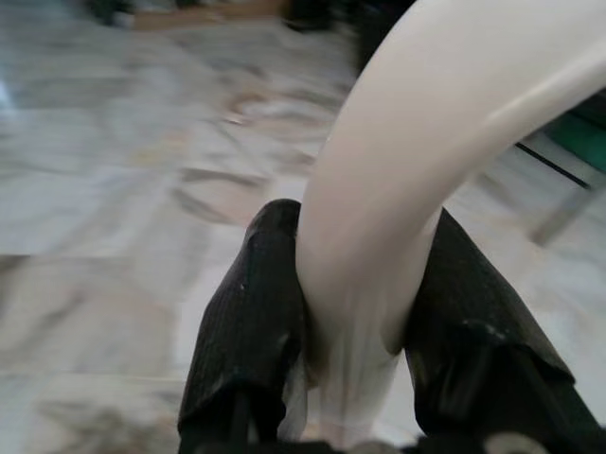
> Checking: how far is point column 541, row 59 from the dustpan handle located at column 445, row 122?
It comes to 0.017 metres.
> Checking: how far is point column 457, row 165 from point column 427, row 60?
It comes to 0.020 metres.
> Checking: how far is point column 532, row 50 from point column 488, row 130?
It comes to 0.014 metres.
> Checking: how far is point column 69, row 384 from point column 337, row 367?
It comes to 0.944 metres.
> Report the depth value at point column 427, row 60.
Roughly 0.069 metres.
